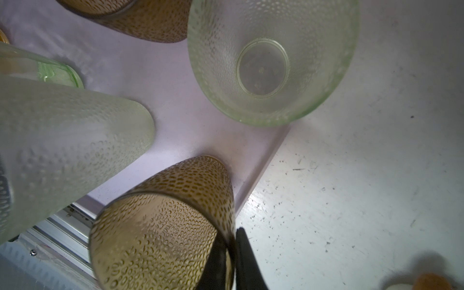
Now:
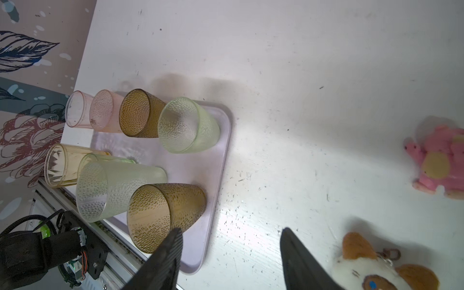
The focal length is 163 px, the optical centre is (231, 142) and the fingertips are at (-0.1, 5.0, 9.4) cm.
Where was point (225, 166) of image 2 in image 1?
[278, 143]
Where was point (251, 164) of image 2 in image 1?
[324, 151]
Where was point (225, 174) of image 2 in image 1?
[274, 154]
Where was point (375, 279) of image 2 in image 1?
out of view
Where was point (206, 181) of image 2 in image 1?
[235, 155]
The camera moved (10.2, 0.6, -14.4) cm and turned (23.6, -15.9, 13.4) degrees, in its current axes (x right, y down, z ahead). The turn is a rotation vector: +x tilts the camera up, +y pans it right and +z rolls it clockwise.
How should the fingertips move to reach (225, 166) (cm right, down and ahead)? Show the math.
Match in image 1: (278, 143)
Lens distortion: small
Corrected for the turn = (278, 143) rotated by (-23.6, 15.9, -13.4) degrees = (347, 199)
Shift in x = 347 - 225 = 122 px
Pixels from centre = 347 - 231 = 116 px
Depth = (focal length * move right - pixels from centre * move ahead) / shift = (163 * 10.2 - 116 * (-14.4)) / 122 = (1662.6 - (-1670.4)) / 122 = 3333 / 122 = 27.3 cm
Right of the camera = (x - centre x) * depth / focal length = (225 - 231) * 27.3 / 163 = -1.0 cm
Down from the camera = (y - centre y) * depth / focal length = (166 - 142) * 27.3 / 163 = 4.0 cm
From the fingertips = (right, down, depth) - fingertips = (-1.0, 4.0, 27.3) - (-0.1, 5.0, 9.4) = (-0.9, -1.0, 17.9) cm
Would closing now pinch that exact spot? no
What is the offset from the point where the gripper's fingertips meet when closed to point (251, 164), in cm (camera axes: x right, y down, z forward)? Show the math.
Match in image 1: (324, 151)
Lens distortion: small
Corrected for the turn = (324, 151) rotated by (-23.6, 15.9, -13.4) degrees = (421, 198)
Shift in x = 421 - 251 = 170 px
Pixels from centre = 421 - 231 = 190 px
Depth = (focal length * move right - pixels from centre * move ahead) / shift = (163 * 10.2 - 190 * (-14.4)) / 170 = (1662.6 - (-2736)) / 170 = 4398.6 / 170 = 25.9 cm
Right of the camera ≈ 3.2 cm
Down from the camera ≈ 3.3 cm
From the fingertips = (right, down, depth) - fingertips = (3.2, 3.3, 25.9) - (-0.1, 5.0, 9.4) = (3.3, -1.7, 16.5) cm
Would closing now pinch that exact spot? no
